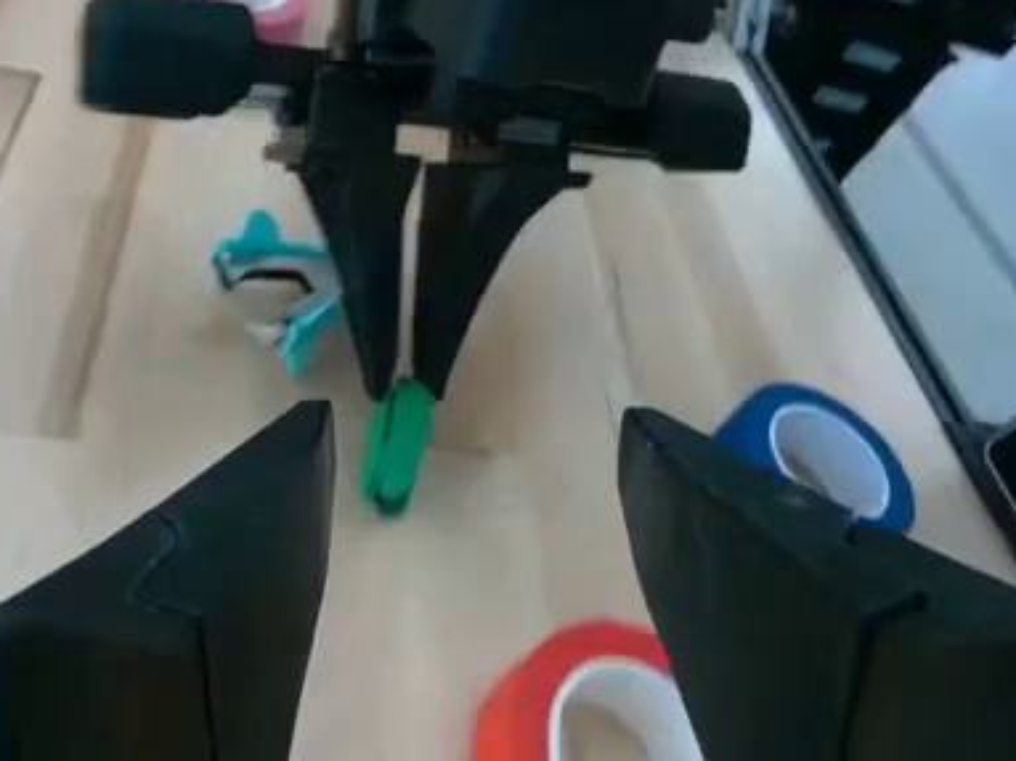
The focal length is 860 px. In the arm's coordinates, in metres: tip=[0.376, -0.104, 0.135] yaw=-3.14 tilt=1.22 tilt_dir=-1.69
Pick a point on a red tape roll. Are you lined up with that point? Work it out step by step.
Red tape roll: pixel (608, 696)
Going straight down, the gripper lands: below the picture
Offset right in the picture: about 0.078 m
Offset up in the picture: about 0.023 m
Picture right, in the arm's axes = (cos(yaw), sin(yaw)) = (cos(-3.14), sin(-3.14)) = (-1.000, -0.002)
Picture up, in the arm's axes = (-sin(yaw), cos(yaw)) = (0.002, -1.000)
Move = offset right * picture right + offset up * picture up = 0.078 * (-1.000, -0.002) + 0.023 * (0.002, -1.000) = (-0.078, -0.023) m
Target = tip + move = (0.376, -0.104) + (-0.078, -0.023) = (0.298, -0.127) m
Distance to move = sqrt((-0.078)^2 + (-0.023)^2) = 0.081 m
Lined up (within 0.02 m)? 0.081 >= 0.02, so no
